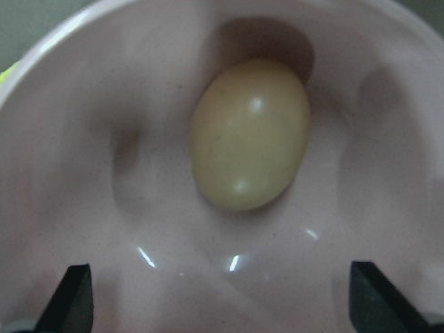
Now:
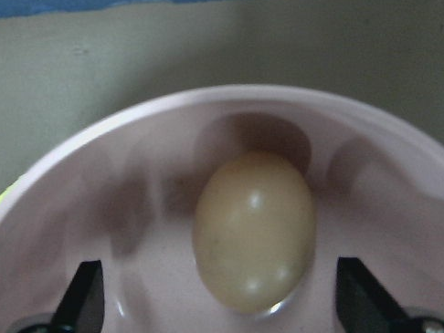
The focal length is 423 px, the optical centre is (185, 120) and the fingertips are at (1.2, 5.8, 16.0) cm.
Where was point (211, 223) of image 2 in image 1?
[214, 122]
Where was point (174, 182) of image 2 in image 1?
[174, 86]
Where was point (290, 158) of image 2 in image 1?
[293, 68]
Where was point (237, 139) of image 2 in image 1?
[241, 45]
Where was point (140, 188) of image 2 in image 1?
[139, 87]
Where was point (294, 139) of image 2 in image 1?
[299, 50]
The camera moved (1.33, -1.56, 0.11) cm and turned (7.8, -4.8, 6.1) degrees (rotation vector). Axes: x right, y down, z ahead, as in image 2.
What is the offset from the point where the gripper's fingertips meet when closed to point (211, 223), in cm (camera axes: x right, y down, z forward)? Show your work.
Same point in image 1: (214, 122)
Lens distortion: small
Corrected for the turn = (214, 122) rotated by (-7.8, 4.8, -6.1) degrees = (253, 175)
Parallax in y = 175 - 223 = -48 px
Pixels from centre = 175 - 120 = 55 px
Depth = (focal length * move down - pixels from centre * move ahead) / parallax = (423 * (-1.56) - 55 * 0.11) / (-48) = (-659.88 - 6.05) / (-48) = -665.93 / (-48) = 13.9 cm
Right of the camera = (x - centre x) * depth / focal length = (211 - 185) * 13.9 / 423 = 0.9 cm
Down from the camera = (y - centre y) * depth / focal length = (223 - 120) * 13.9 / 423 = 3.4 cm
Offset = (right, down, depth) - fingertips = (0.9, 3.4, 13.9) - (1.2, 5.8, 16.0) = (-0.3, -2.4, -2.1) cm
Between the fingers? no
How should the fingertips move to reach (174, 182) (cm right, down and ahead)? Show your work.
Same point in image 1: (174, 86)
Lens distortion: small
Corrected for the turn = (174, 86) rotated by (-7.8, 4.8, -6.1) degrees = (209, 143)
Parallax in y = 143 - 182 = -39 px
Pixels from centre = 143 - 120 = 23 px
Depth = (focal length * move down - pixels from centre * move ahead) / parallax = (423 * (-1.56) - 23 * 0.11) / (-39) = (-659.88 - 2.53) / (-39) = -662.41 / (-39) = 17.0 cm
Right of the camera = (x - centre x) * depth / focal length = (174 - 185) * 17.0 / 423 = -0.4 cm
Down from the camera = (y - centre y) * depth / focal length = (182 - 120) * 17.0 / 423 = 2.5 cm
Offset = (right, down, depth) - fingertips = (-0.4, 2.5, 17.0) - (1.2, 5.8, 16.0) = (-1.6, -3.3, 1.0) cm
Between the fingers? no
